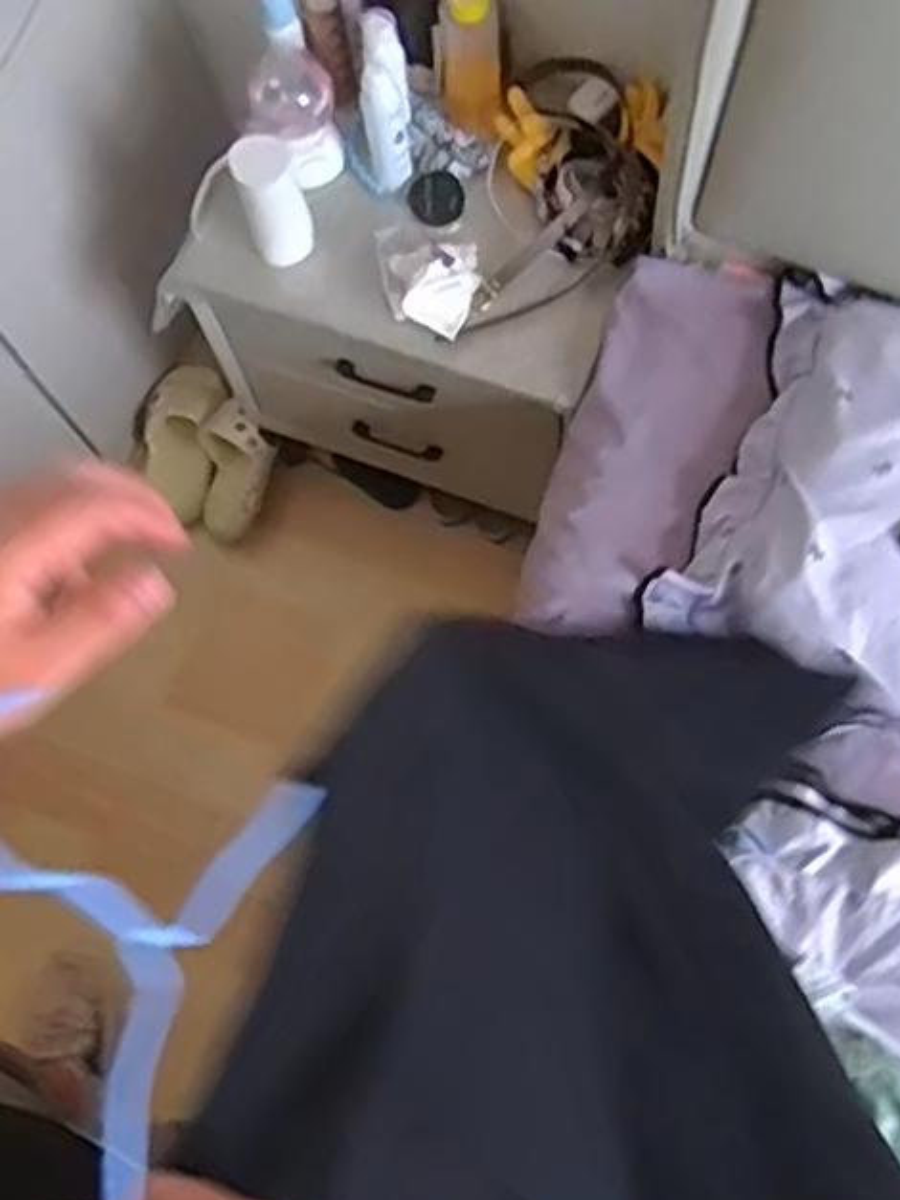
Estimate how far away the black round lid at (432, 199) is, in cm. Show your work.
Opposite edges: (406, 198), (465, 197)
Real size ≈ 6.5 cm
Size in pixels = √((465 - 406)² + (198 - 197)²) = 59 px
Focal length ≈ 1080 px
Distance from the camera = focal length × real size / size in pixels = 1080 × 6.5 / 59 = 119.0 cm
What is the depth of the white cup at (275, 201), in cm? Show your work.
Opposite edges: (249, 135), (295, 265)
Real size ≈ 14.2 cm
Size in pixels = √((295 - 249)² + (265 - 135)²) = 138 px
Distance from the camera = focal length × real size / size in pixels = 1080 × 14.2 / 138 = 111.1 cm
